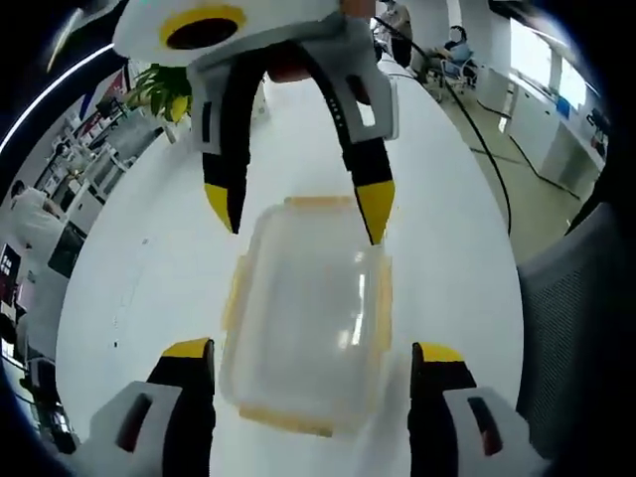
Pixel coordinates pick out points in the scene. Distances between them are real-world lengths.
As the crow flies, the spot at <320, 324> to the spot at <468, 174> is 31.8 cm.
As the crow flies, the spot at <245, 278> to the spot at <269, 92> is 71.4 cm.
As the crow flies, the spot at <207, 264> to the spot at <274, 228> is 10.6 cm.
Relative to the camera, the spot at <320, 324> sits at a depth of 19.7 cm.
Of the two, the spot at <198, 145> and the spot at <207, 264>, the one nearest the camera is the spot at <198, 145>.
Of the spot at <468, 174> and the spot at <269, 92>, the one in front from the camera's view is the spot at <468, 174>.
The spot at <274, 228> has a depth from the camera of 26.8 cm.
